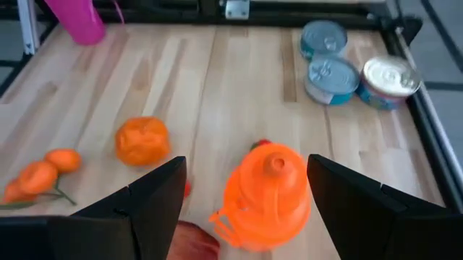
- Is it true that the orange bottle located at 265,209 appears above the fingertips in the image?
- No
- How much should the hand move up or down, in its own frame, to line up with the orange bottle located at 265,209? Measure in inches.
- Down by 1.8 in
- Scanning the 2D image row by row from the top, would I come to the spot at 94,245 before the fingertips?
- No
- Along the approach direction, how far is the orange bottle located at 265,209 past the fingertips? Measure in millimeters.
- Approx. 26 mm
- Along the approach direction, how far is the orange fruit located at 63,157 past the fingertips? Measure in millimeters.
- Approx. 192 mm
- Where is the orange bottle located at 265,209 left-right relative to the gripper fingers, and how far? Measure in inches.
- Right by 0.5 in
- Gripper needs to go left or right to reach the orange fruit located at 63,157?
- Left
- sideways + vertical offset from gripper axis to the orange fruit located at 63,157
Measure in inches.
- Left by 9.5 in, down by 3.8 in
